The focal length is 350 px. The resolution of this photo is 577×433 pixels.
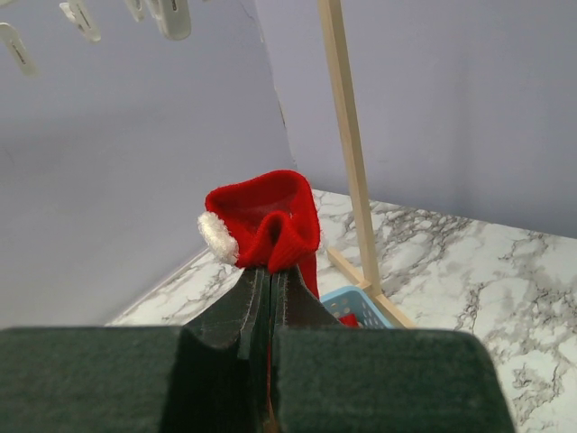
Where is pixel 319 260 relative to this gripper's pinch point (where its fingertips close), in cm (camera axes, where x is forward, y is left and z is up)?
(49.7, -5.8, -5.3)

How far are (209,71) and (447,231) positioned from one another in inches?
21.44

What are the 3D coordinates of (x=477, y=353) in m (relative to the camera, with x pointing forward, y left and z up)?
(0.034, -0.018, -0.013)

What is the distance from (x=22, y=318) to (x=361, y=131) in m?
0.692

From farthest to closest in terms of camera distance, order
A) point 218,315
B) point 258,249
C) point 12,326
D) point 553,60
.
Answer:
point 12,326 → point 553,60 → point 258,249 → point 218,315

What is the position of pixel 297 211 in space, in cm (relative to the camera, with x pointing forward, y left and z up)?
(13.3, -0.2, 0.4)

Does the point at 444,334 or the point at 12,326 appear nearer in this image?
the point at 444,334

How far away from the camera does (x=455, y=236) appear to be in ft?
2.003

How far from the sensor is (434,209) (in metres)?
0.735

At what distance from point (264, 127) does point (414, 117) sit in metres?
0.347

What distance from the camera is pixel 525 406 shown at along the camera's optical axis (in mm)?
366

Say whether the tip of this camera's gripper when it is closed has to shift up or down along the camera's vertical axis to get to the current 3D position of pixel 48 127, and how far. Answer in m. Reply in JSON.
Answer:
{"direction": "up", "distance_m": 0.156}

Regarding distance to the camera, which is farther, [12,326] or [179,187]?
[179,187]

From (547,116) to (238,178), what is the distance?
582 mm

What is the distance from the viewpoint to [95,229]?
1.953ft

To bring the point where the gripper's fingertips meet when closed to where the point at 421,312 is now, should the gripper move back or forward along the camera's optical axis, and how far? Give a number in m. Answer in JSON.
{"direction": "forward", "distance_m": 0.347}

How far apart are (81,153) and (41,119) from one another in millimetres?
70

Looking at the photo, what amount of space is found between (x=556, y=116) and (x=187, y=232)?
66.8cm

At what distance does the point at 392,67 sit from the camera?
2.056ft

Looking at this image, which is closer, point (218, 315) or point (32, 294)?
point (218, 315)

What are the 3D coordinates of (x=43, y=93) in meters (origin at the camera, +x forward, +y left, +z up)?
(0.500, 0.355, 0.183)

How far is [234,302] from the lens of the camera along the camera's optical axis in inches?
3.67

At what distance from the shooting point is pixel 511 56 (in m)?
0.504

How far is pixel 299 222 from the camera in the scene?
12.7 centimetres

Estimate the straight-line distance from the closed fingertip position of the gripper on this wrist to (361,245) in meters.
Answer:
0.349

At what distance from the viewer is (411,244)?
622 mm

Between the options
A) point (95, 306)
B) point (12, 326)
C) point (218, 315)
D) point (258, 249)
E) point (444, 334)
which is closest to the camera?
point (444, 334)
